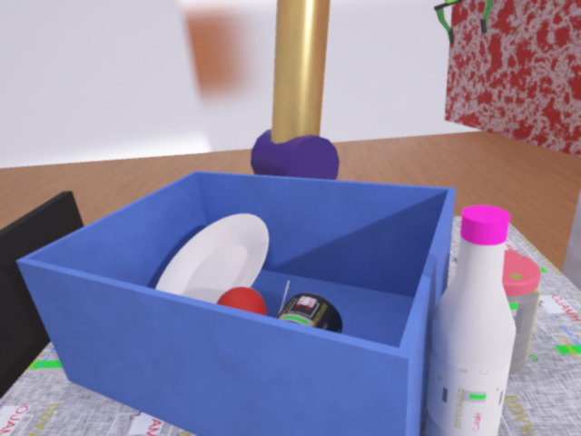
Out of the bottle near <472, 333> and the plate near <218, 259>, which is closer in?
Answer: bottle
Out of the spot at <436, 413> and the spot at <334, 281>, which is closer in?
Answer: spot at <436, 413>
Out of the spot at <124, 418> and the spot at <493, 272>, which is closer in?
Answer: spot at <493, 272>
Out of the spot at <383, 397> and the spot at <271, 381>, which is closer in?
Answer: spot at <383, 397>
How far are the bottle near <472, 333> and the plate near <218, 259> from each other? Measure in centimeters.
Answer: 32.6
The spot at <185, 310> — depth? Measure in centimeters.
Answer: 32.0
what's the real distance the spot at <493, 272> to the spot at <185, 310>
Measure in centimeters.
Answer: 23.4
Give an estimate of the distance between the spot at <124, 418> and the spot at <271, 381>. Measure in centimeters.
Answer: 22.0
